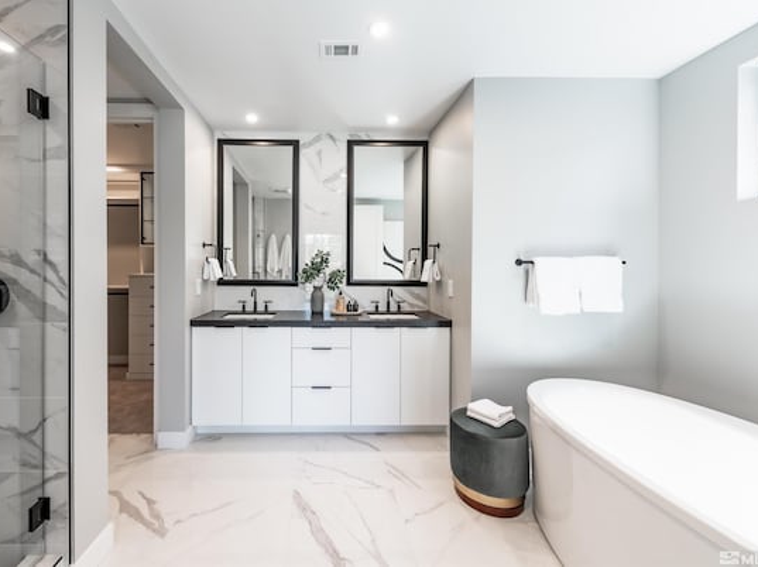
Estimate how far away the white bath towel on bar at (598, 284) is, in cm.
228.7
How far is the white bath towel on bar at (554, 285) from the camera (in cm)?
226.2
